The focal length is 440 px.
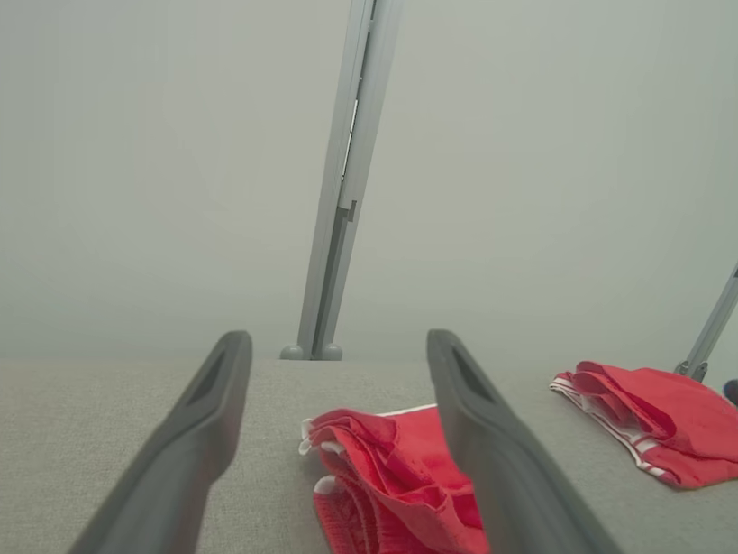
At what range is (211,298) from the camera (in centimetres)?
69.6

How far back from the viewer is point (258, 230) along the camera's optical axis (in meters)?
0.69

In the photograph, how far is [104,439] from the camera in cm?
28.8

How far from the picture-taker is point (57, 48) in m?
0.53

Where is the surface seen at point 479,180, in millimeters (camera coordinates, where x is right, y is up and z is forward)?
(191, 165, 792)

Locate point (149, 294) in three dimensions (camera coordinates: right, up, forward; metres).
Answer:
(-0.336, -0.027, 0.659)

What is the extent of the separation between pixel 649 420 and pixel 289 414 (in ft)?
1.09

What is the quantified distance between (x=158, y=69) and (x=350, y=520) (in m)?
0.58

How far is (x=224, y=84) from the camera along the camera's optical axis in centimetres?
60.6

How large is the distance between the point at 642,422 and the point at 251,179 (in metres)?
0.57

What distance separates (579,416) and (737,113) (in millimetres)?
848

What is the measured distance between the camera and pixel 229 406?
79 mm

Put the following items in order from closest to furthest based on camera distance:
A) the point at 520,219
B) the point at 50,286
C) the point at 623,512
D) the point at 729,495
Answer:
the point at 623,512, the point at 729,495, the point at 50,286, the point at 520,219

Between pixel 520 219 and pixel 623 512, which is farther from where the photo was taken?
pixel 520 219

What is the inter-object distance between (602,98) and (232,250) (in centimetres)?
69.1

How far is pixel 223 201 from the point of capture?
65.6 centimetres

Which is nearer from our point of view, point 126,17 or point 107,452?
point 107,452

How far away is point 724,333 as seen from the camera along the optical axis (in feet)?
3.85

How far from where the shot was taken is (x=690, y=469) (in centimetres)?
38.1

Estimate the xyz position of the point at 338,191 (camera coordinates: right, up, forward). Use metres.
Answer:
(-0.050, 0.135, 0.718)

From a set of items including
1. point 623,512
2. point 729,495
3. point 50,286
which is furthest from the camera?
point 50,286

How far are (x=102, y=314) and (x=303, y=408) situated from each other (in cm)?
44.5

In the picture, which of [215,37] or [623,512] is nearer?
[623,512]
